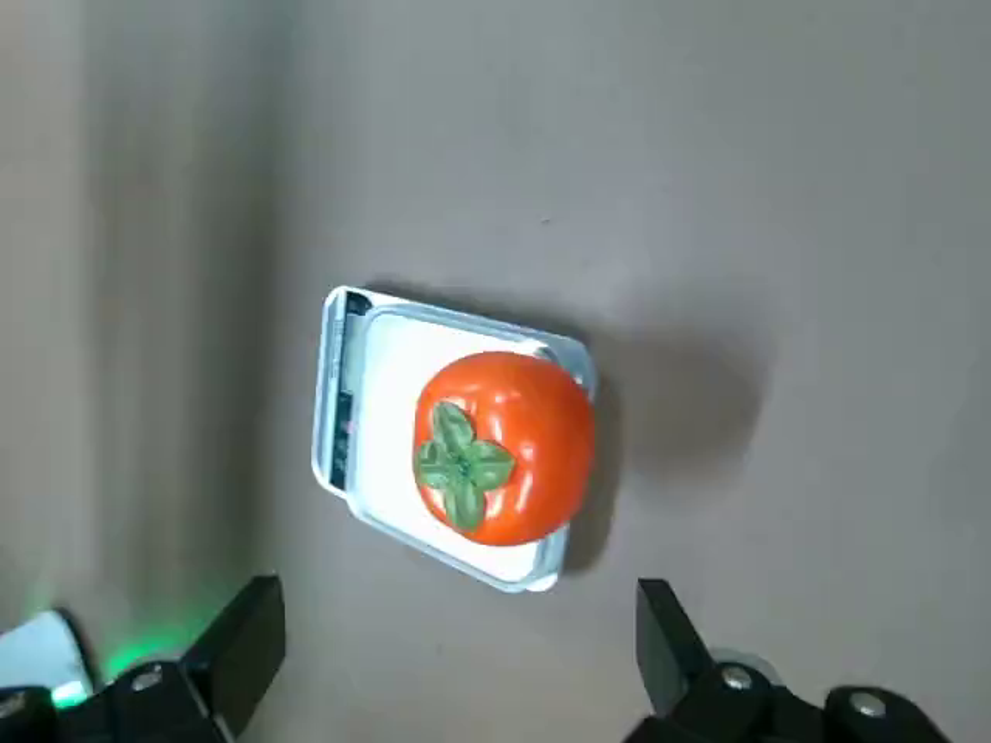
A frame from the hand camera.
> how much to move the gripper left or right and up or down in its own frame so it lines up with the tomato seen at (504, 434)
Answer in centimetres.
1.1cm to the right, 2.0cm up
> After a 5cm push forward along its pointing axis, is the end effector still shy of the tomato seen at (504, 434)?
Yep
